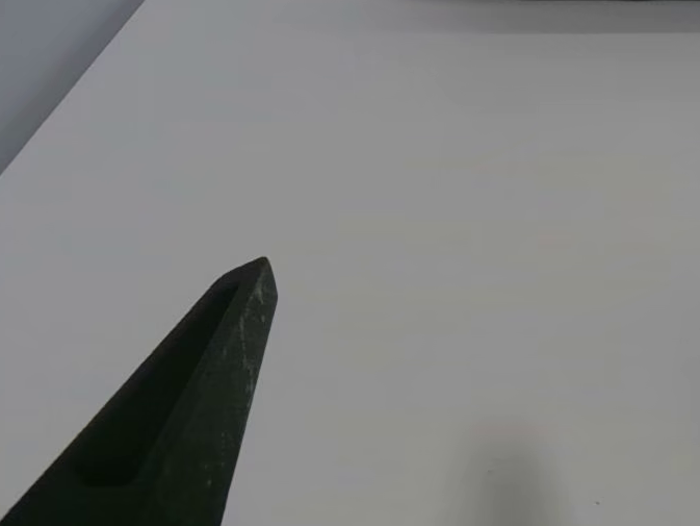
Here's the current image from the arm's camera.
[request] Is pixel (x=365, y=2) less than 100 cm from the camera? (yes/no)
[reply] Yes.
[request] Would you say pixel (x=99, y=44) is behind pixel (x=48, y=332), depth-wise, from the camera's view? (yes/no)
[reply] Yes.
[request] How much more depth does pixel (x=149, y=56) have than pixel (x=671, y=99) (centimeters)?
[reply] 9.8 cm.
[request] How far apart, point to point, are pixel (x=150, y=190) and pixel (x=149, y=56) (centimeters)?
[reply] 14.0 cm.
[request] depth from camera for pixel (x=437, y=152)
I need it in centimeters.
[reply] 32.2 cm.
